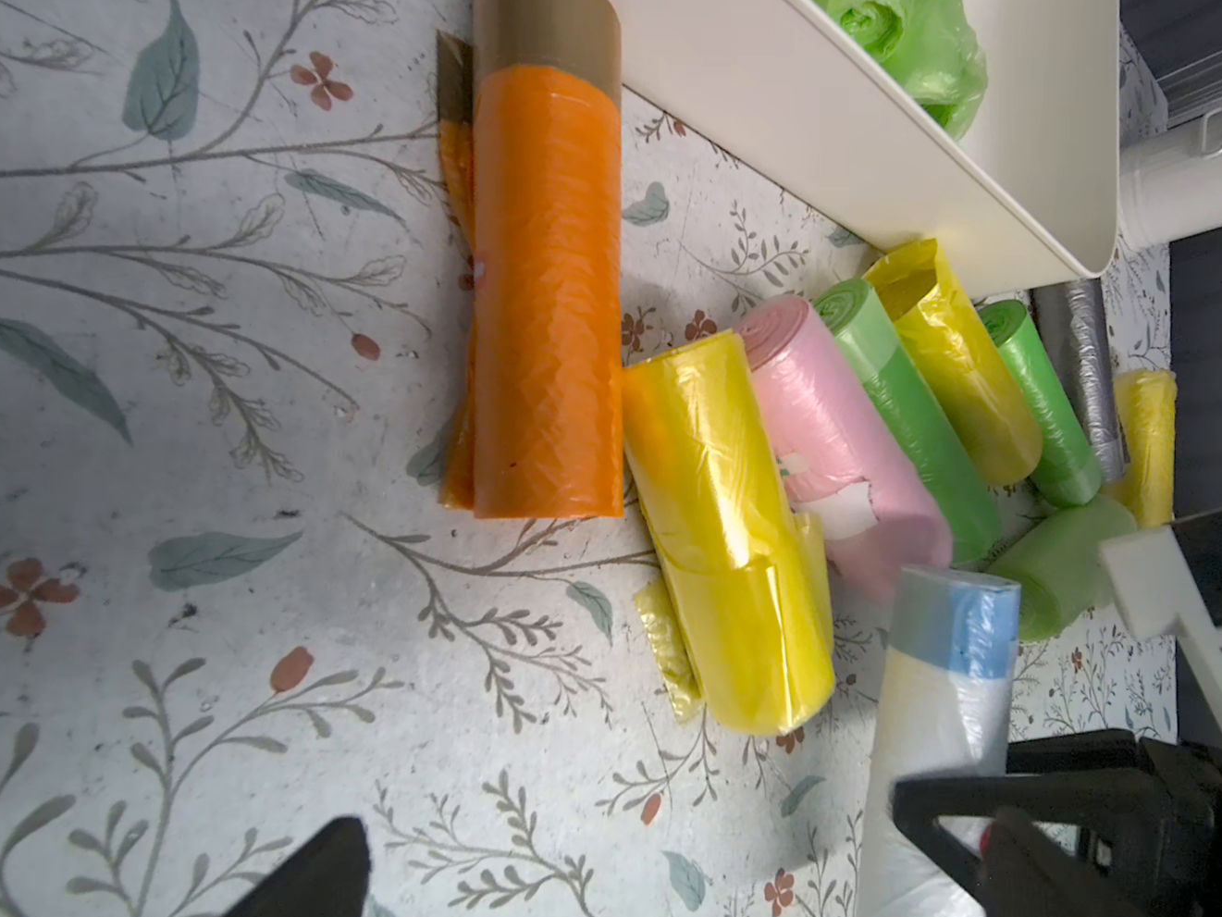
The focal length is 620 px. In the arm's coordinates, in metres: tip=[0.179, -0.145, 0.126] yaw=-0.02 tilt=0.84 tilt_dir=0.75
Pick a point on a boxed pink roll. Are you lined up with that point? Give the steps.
Boxed pink roll: at (847, 468)
Spot straight below the gripper: (431, 701)
Error right in the picture: about 0.140 m
Error up in the picture: about 0.071 m
Picture right, in the arm's axes = (cos(yaw), sin(yaw)) = (cos(-0.02), sin(-0.02)) = (1.000, -0.020)
Picture up, in the arm's axes = (-sin(yaw), cos(yaw)) = (0.020, 1.000)
Move = error right * picture right + error up * picture up = 0.140 * (1.000, -0.020) + 0.071 * (0.020, 1.000) = (0.141, 0.068) m
Goal = tip + move = (0.179, -0.145) + (0.141, 0.068) = (0.320, -0.077) m
Length of the move = sqrt(0.141^2 + 0.068^2) = 0.157 m
Lined up (within 0.02 m)? 0.157 >= 0.02, so no
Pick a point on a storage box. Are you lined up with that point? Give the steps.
Storage box: at (736, 52)
Spot straight below the gripper: (431, 701)
Error right in the picture: about 0.076 m
Error up in the picture: about 0.195 m
Picture right, in the arm's axes = (cos(yaw), sin(yaw)) = (cos(-0.02), sin(-0.02)) = (1.000, -0.020)
Picture up, in the arm's axes = (-sin(yaw), cos(yaw)) = (0.020, 1.000)
Move = error right * picture right + error up * picture up = 0.076 * (1.000, -0.020) + 0.195 * (0.020, 1.000) = (0.080, 0.193) m
Goal = tip + move = (0.179, -0.145) + (0.080, 0.193) = (0.259, 0.048) m
Length of the move = sqrt(0.080^2 + 0.193^2) = 0.209 m
Lined up (within 0.02 m)? 0.209 >= 0.02, so no
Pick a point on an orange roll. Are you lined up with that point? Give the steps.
Orange roll: at (545, 407)
Spot straight below the gripper: (431, 701)
Error right in the picture: about 0.015 m
Error up in the picture: about 0.078 m
Picture right, in the arm's axes = (cos(yaw), sin(yaw)) = (cos(-0.02), sin(-0.02)) = (1.000, -0.020)
Picture up, in the arm's axes = (-sin(yaw), cos(yaw)) = (0.020, 1.000)
Move = error right * picture right + error up * picture up = 0.015 * (1.000, -0.020) + 0.078 * (0.020, 1.000) = (0.017, 0.078) m
Goal = tip + move = (0.179, -0.145) + (0.017, 0.078) = (0.196, -0.067) m
Length of the move = sqrt(0.017^2 + 0.078^2) = 0.080 m
Lined up (within 0.02 m)? 0.080 >= 0.02, so no
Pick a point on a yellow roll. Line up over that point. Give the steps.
Yellow roll: at (933, 315)
Spot straight below the gripper: (431, 701)
Error right in the picture: about 0.201 m
Error up in the picture: about 0.140 m
Picture right, in the arm's axes = (cos(yaw), sin(yaw)) = (cos(-0.02), sin(-0.02)) = (1.000, -0.020)
Picture up, in the arm's axes = (-sin(yaw), cos(yaw)) = (0.020, 1.000)
Move = error right * picture right + error up * picture up = 0.201 * (1.000, -0.020) + 0.140 * (0.020, 1.000) = (0.204, 0.136) m
Goal = tip + move = (0.179, -0.145) + (0.204, 0.136) = (0.383, -0.009) m
Length of the move = sqrt(0.204^2 + 0.136^2) = 0.245 m
Already lined up (within 0.02 m)? 0.245 >= 0.02, so no
